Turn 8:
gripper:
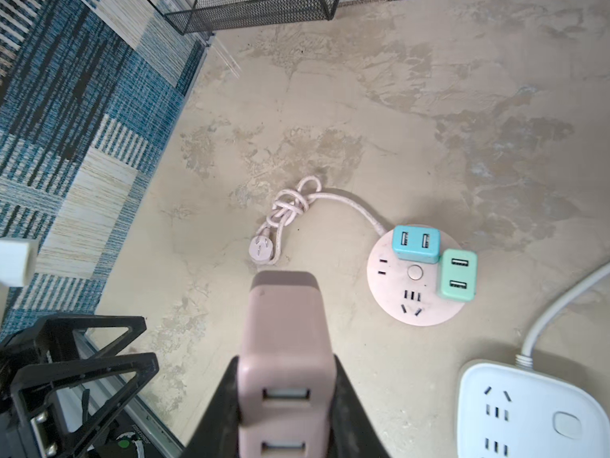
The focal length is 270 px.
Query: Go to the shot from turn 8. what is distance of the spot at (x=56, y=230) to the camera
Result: 19.3 in
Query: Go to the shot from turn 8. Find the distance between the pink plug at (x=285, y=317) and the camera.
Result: 3.2 in
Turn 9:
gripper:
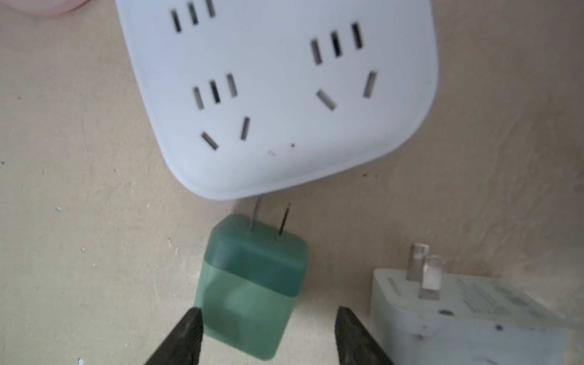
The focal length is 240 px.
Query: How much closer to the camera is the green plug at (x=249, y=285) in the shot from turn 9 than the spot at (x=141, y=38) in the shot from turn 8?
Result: 17.6 in
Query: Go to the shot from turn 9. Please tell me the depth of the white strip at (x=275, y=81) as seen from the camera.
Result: 3.1 in
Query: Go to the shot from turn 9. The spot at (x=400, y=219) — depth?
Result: 4.4 in
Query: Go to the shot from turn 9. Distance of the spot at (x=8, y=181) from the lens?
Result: 5.0 in
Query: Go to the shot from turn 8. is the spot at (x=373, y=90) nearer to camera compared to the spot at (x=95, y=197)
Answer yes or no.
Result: Yes
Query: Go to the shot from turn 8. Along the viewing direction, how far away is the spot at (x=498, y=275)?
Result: 11.7 in
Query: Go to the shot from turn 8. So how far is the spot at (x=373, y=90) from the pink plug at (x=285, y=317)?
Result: 15.9 in
